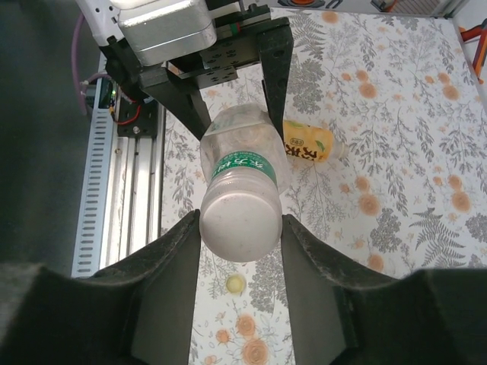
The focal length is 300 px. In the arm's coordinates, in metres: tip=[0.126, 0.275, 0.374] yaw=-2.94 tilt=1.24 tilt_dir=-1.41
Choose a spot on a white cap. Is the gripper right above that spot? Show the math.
White cap: pixel (240, 220)
Spot straight below the gripper: (241, 219)
Offset right in the picture ≈ -0.003 m
Offset up in the picture ≈ -0.004 m
Picture right, in the arm's axes = (cos(yaw), sin(yaw)) = (cos(-2.94), sin(-2.94)) = (-0.980, -0.200)
Picture up, in the arm's axes = (-sin(yaw), cos(yaw)) = (0.200, -0.980)
Move = offset right * picture right + offset up * picture up = -0.003 * (-0.980, -0.200) + (-0.004) * (0.200, -0.980) = (0.002, 0.005) m
Target = tip + move = (0.126, 0.275) + (0.002, 0.005) = (0.128, 0.280) m
Length of the move = sqrt(0.002^2 + 0.005^2) = 0.005 m
Lined up (within 0.02 m)? 0.005 < 0.02, so yes
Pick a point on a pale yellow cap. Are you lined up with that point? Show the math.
Pale yellow cap: pixel (234, 285)
Spot straight below the gripper: (241, 219)
Offset right in the picture ≈ 0.033 m, after correcting for the viewing angle (in raw pixels, the point is left of the landing spot)
Offset up in the picture ≈ -0.018 m
Picture right, in the arm's axes = (cos(yaw), sin(yaw)) = (cos(-2.94), sin(-2.94)) = (-0.980, -0.200)
Picture up, in the arm's axes = (-sin(yaw), cos(yaw)) = (0.200, -0.980)
Move = offset right * picture right + offset up * picture up = 0.033 * (-0.980, -0.200) + (-0.018) * (0.200, -0.980) = (-0.036, 0.011) m
Target = tip + move = (0.126, 0.275) + (-0.036, 0.011) = (0.090, 0.286) m
Length of the move = sqrt((-0.036)^2 + 0.011^2) = 0.038 m
Lined up (within 0.02 m)? 0.038 >= 0.02, so no
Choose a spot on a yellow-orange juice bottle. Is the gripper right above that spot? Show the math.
Yellow-orange juice bottle: pixel (308, 145)
Spot straight below the gripper: (241, 219)
Offset right in the picture ≈ 0.152 m
Offset up in the picture ≈ 0.214 m
Picture right, in the arm's axes = (cos(yaw), sin(yaw)) = (cos(-2.94), sin(-2.94)) = (-0.980, -0.200)
Picture up, in the arm's axes = (-sin(yaw), cos(yaw)) = (0.200, -0.980)
Move = offset right * picture right + offset up * picture up = 0.152 * (-0.980, -0.200) + 0.214 * (0.200, -0.980) = (-0.106, -0.240) m
Target = tip + move = (0.126, 0.275) + (-0.106, -0.240) = (0.020, 0.035) m
Length of the move = sqrt((-0.106)^2 + (-0.240)^2) = 0.262 m
Lined up (within 0.02 m)? 0.262 >= 0.02, so no
